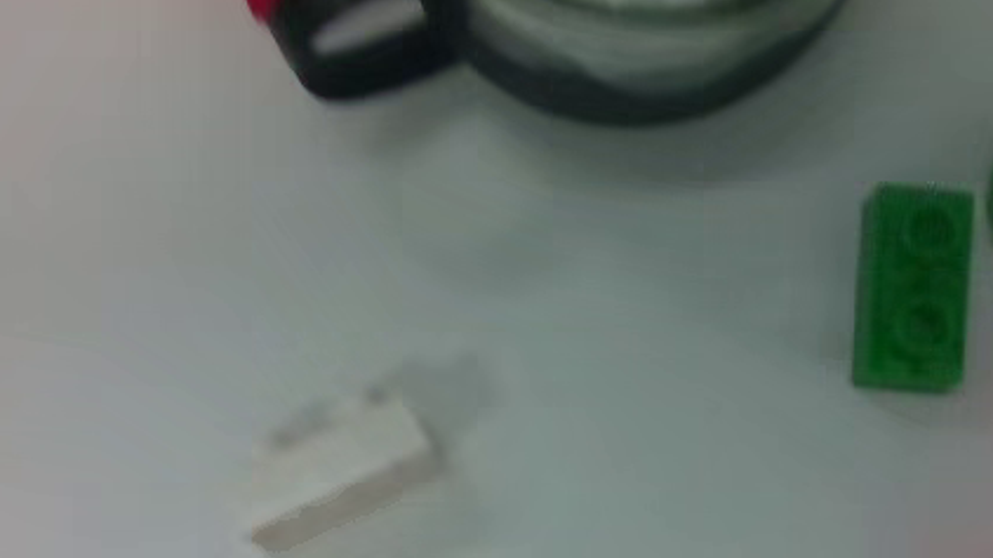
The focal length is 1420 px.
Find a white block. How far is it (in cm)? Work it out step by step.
Location: (340, 474)
Edge pixels: (240, 514), (425, 422)
Apparent span = √((425 - 240)² + (514 - 422)²) = 207 px
Real span ≈ 3.2 cm
Depth = focal length · real span / apparent span = 1420 · 3.2 / 207 = 22.0 cm
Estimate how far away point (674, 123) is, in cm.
23.8
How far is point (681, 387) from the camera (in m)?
0.231
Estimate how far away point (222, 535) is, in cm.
22.4
